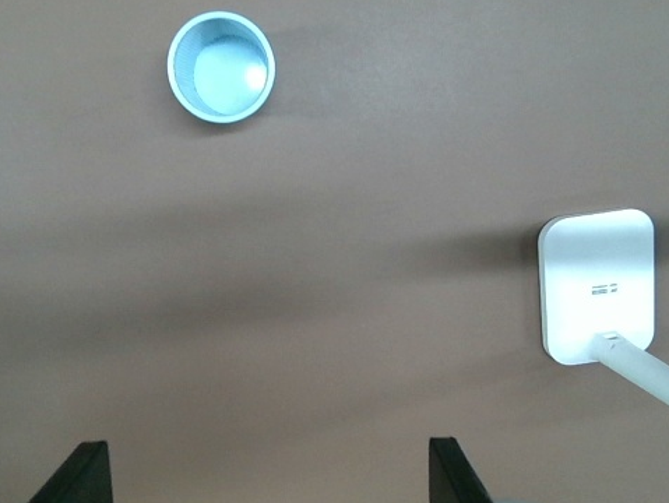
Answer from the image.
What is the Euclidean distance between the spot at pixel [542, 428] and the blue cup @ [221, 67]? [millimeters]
547mm
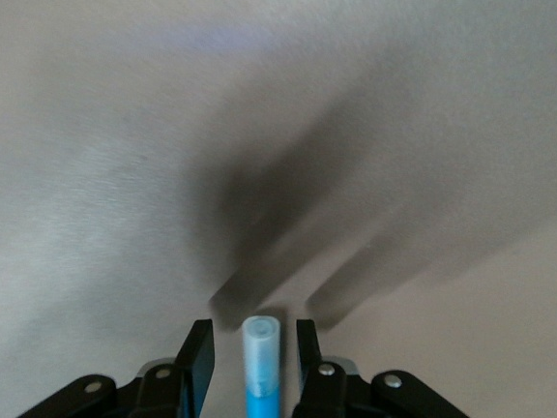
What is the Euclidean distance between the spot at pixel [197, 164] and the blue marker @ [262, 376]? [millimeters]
91mm
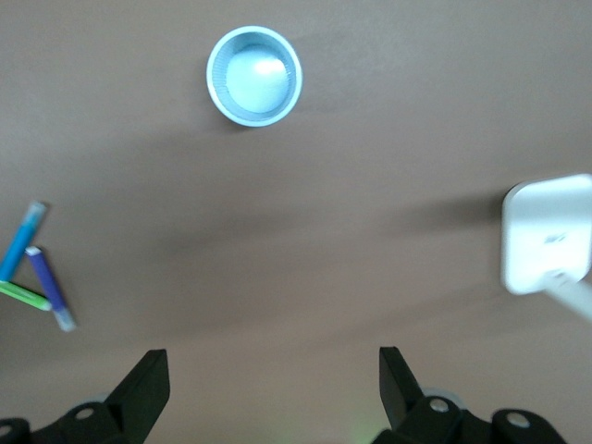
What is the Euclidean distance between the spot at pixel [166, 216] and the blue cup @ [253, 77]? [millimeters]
215mm
